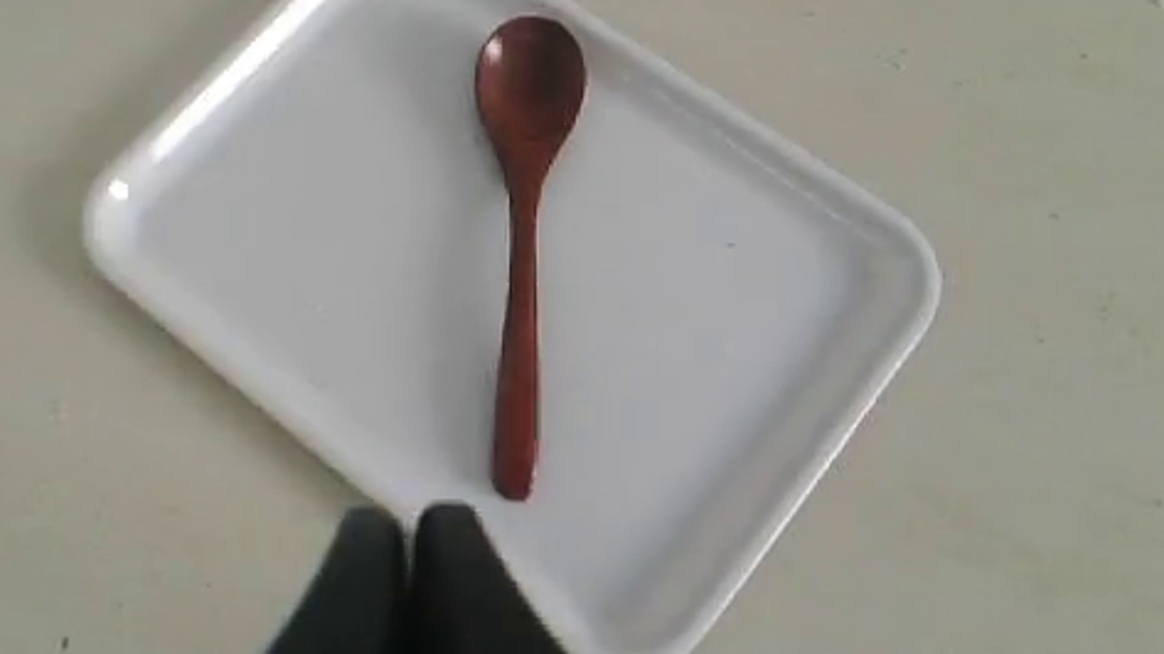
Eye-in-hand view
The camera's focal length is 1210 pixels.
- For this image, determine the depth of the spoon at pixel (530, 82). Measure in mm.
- Roughly 444 millimeters from the viewpoint.
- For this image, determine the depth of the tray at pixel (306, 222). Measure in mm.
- Roughly 440 millimeters from the viewpoint.
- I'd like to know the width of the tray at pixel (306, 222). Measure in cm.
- Best guess: 25.5 centimeters.
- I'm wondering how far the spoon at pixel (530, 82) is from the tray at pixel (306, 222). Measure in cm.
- Roughly 9.7 centimeters in a straight line.
